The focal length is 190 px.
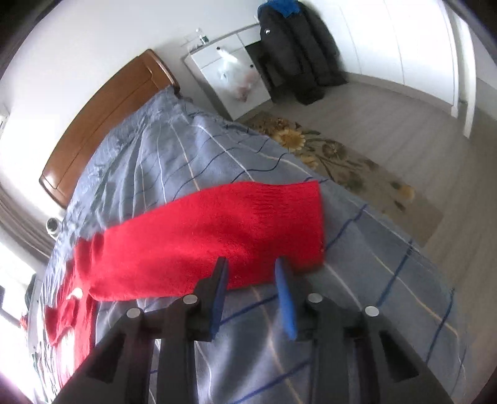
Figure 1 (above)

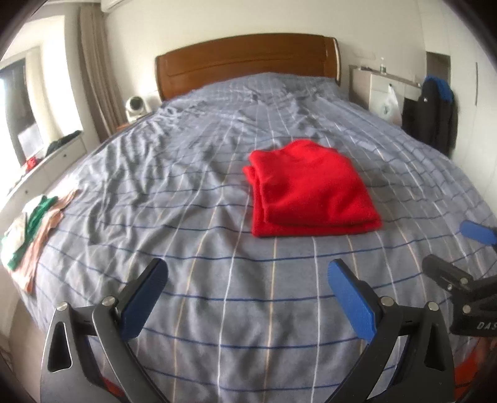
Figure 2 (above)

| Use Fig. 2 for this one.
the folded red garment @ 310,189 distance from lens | 24.8 cm |
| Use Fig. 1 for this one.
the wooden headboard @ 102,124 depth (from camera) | 114.9 cm |
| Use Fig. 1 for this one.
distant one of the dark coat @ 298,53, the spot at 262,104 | the spot at 262,104 |
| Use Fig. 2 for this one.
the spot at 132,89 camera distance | 160.1 cm |
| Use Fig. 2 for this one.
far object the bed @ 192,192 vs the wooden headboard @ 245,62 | the wooden headboard |
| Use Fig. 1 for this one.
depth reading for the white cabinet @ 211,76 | 113.3 cm |
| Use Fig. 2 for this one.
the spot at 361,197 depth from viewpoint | 23.2 cm |
